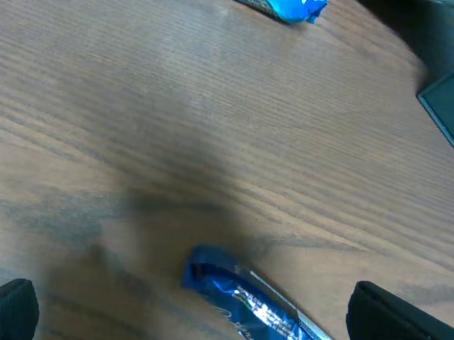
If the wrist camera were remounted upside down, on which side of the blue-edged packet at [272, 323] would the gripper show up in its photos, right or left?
right
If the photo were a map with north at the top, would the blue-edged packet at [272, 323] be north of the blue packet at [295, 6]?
no
